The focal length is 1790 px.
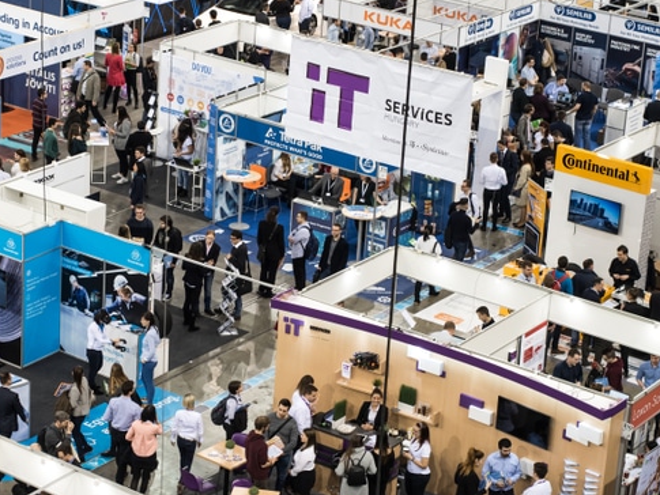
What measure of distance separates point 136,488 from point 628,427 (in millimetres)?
4165

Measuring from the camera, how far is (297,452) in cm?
1489

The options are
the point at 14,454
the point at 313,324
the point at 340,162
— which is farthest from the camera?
the point at 340,162

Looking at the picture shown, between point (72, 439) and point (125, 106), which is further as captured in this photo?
point (125, 106)

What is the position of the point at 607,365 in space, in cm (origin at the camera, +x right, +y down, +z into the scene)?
(240, 102, 1561)

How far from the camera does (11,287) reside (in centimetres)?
1742

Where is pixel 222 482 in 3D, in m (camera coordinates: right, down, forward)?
(-0.93, 2.04, 15.55)

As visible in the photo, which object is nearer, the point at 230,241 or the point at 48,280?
the point at 48,280

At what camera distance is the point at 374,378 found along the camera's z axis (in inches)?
611

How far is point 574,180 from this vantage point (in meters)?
19.8

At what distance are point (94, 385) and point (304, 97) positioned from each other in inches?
134

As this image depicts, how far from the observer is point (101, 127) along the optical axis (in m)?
23.0

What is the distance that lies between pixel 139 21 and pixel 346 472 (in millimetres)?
12384

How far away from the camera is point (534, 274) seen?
18717 millimetres

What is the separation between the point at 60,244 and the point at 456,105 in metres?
4.20

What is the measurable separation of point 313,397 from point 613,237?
5.66 metres

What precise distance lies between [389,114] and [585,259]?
4.23 m

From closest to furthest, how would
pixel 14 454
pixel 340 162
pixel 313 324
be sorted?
1. pixel 14 454
2. pixel 313 324
3. pixel 340 162

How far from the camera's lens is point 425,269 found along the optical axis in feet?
55.4

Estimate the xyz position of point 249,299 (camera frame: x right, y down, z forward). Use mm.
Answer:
(-862, 563, 19237)

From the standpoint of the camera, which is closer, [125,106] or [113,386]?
[113,386]

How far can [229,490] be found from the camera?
1541cm

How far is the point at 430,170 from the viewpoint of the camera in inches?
645
